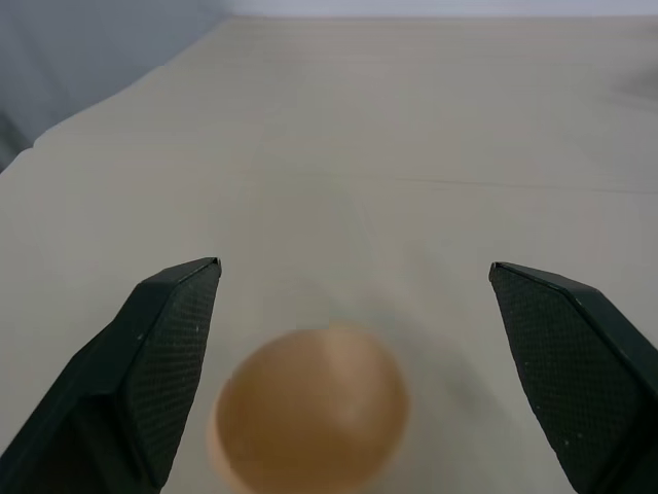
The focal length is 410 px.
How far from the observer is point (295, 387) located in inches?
4.87

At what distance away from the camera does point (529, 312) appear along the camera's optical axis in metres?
0.084

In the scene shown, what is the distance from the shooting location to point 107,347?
0.200ft

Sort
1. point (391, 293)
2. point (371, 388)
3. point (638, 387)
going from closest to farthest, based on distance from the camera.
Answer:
point (638, 387) → point (371, 388) → point (391, 293)

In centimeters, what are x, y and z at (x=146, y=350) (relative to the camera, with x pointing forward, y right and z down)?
(6.2, -2.8, 1.6)

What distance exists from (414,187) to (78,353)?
189 millimetres

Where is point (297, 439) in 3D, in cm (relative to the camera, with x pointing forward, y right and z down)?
(11.2, -0.8, 5.4)

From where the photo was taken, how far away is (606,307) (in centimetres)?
6.9

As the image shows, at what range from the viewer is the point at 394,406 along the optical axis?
116mm

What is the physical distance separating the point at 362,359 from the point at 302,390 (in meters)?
0.021

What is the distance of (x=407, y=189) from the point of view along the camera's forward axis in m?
0.222

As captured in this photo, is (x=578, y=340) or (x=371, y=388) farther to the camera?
(x=371, y=388)

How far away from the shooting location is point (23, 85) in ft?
2.616

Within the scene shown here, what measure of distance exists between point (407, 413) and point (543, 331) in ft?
0.163

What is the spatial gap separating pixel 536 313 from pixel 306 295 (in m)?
0.090

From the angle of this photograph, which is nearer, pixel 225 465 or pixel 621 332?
pixel 621 332

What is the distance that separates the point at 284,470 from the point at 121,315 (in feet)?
0.214

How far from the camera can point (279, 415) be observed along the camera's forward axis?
0.117 metres

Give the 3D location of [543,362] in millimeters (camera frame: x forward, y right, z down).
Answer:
(78, 43, 23)

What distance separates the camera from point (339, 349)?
134 millimetres

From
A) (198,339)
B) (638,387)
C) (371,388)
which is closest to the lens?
(638,387)
